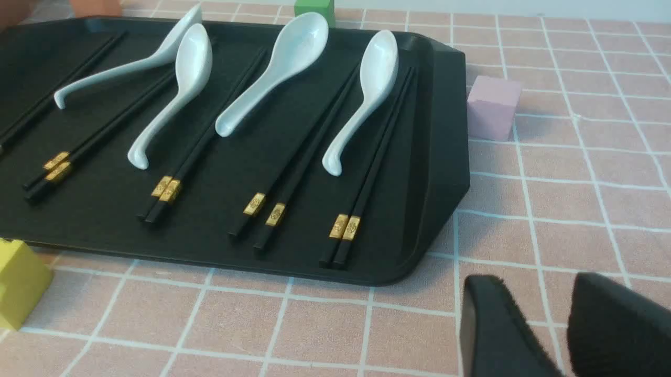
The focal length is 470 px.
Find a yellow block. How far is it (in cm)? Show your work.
Position in the image: (26, 276)
Edges: (26, 245), (26, 318)
Apparent size = 318 - 245 = 73 px
True size ≈ 3.9 cm
Distance = focal length * true size / apparent size = 470 * 3.9 / 73 = 25.1 cm
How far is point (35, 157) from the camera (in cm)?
34.8
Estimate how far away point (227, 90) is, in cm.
41.1
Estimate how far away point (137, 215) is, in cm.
30.0
